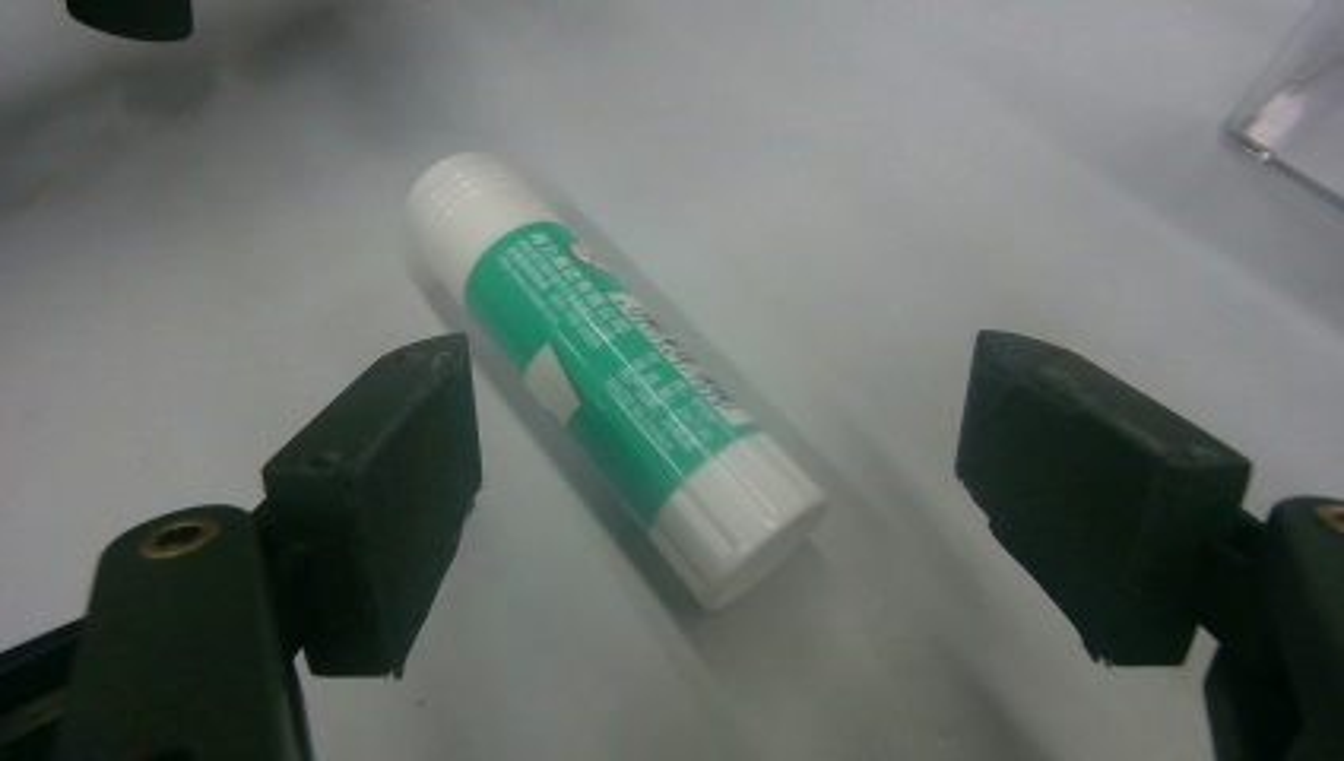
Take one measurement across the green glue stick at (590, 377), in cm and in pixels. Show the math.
True size ≈ 2.3 cm
Opposite edges: (550, 410), (658, 323)
Size in the image = √((658 - 550)² + (410 - 323)²) = 139 px
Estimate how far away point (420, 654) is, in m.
0.113
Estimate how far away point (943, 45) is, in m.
0.172
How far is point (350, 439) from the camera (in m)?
0.071
